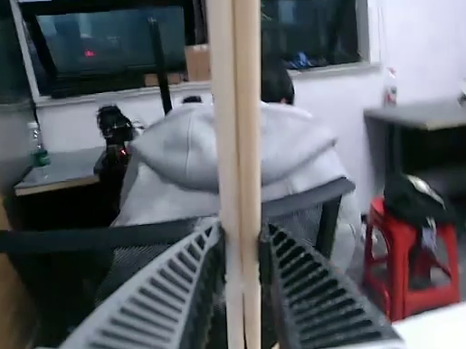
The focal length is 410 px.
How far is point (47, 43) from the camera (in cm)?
193.8
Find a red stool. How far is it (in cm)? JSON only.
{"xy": [402, 301], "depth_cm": 132.6}
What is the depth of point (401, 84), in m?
2.262
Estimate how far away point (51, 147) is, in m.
1.919
